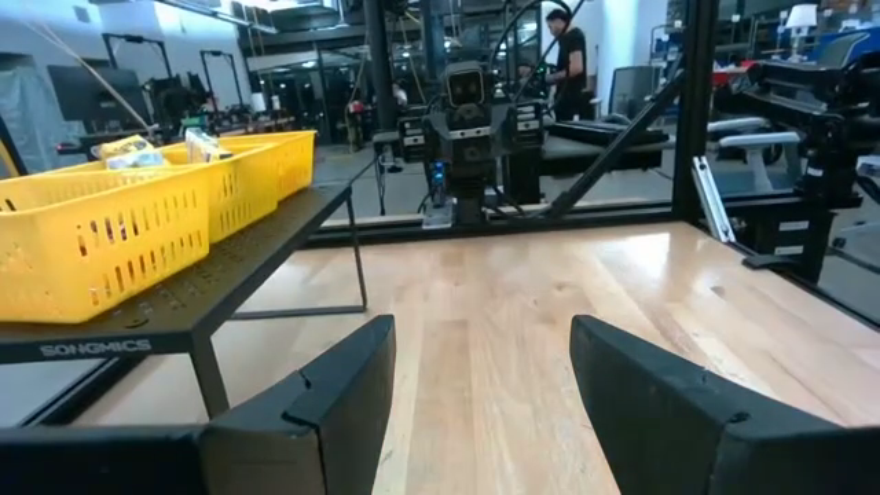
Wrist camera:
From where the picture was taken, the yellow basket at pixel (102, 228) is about 199 millimeters away.
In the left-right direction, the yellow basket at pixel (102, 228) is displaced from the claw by 165 millimeters to the left.
